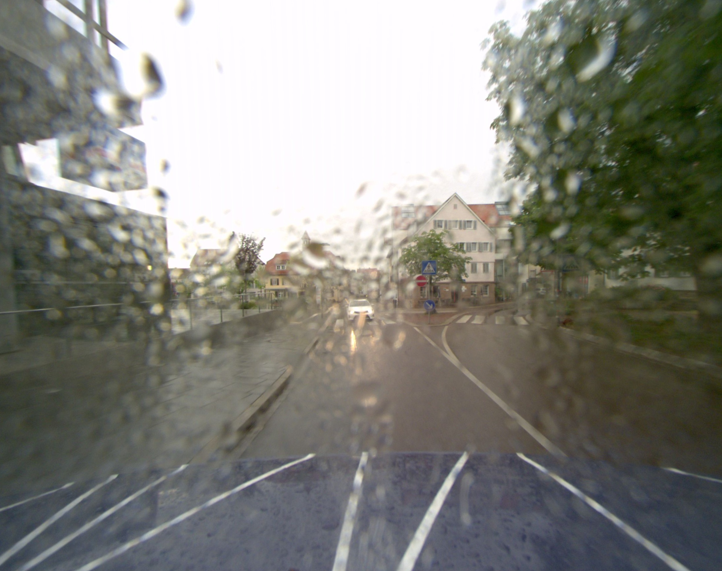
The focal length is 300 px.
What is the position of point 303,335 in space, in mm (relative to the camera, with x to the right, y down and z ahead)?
(-2575, 2272, 13564)

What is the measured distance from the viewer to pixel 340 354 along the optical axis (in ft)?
30.0

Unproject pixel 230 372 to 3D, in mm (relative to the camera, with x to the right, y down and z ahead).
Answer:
(-2821, 1892, 6509)

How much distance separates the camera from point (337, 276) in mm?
60593

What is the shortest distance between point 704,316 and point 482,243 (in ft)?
98.6

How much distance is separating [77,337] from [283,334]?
6706mm

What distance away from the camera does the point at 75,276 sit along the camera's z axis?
28.7ft

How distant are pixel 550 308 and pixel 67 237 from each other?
22082mm

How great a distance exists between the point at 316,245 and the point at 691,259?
812 inches

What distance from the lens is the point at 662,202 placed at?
8.30 m

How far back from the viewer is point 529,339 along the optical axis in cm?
1031

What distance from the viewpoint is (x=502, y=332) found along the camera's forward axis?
12.6 m

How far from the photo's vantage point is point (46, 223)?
8.20 meters

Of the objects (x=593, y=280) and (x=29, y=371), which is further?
(x=593, y=280)

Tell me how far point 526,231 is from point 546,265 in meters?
4.19

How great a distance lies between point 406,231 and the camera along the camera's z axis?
4792 cm

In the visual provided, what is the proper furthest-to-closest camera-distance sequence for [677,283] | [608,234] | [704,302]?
[677,283] > [608,234] > [704,302]

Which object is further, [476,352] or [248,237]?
[248,237]

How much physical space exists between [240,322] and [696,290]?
1440 cm

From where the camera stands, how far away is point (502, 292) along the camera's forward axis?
130 ft

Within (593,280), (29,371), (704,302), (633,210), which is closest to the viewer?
(29,371)

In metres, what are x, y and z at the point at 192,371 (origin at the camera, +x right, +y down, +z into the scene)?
(-3.64, 1.86, 6.48)

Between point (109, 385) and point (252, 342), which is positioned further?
point (252, 342)
